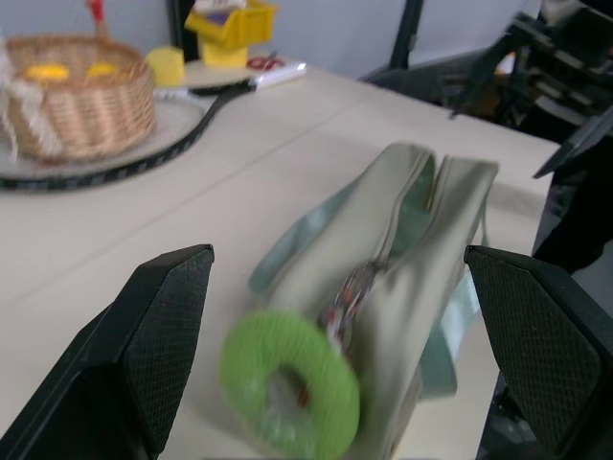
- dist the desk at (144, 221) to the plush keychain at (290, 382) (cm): 31.5
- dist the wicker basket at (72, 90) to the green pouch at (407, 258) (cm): 43.2
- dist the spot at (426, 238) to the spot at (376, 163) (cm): 9.3
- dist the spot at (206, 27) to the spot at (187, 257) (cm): 81.7
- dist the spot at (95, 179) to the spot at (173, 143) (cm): 11.5
